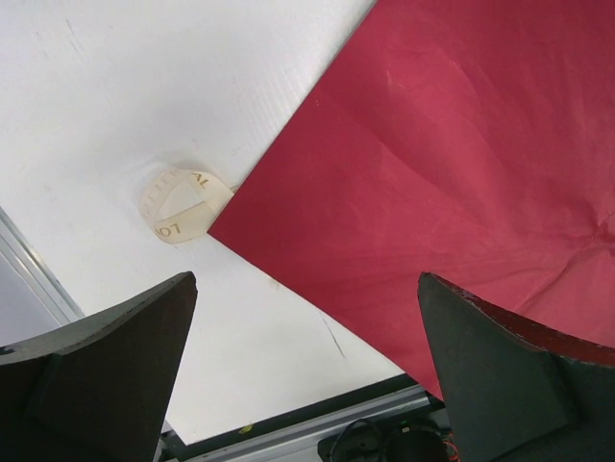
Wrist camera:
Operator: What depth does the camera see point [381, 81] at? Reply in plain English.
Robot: Close to 269mm.
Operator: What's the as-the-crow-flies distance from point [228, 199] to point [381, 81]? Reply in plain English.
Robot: That's roughly 148mm.
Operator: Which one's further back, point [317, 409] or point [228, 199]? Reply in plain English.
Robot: Point [317, 409], it's more distant.
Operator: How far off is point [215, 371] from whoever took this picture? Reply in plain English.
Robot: Roughly 370mm.
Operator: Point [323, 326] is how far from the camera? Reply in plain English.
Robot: It's about 350mm away.
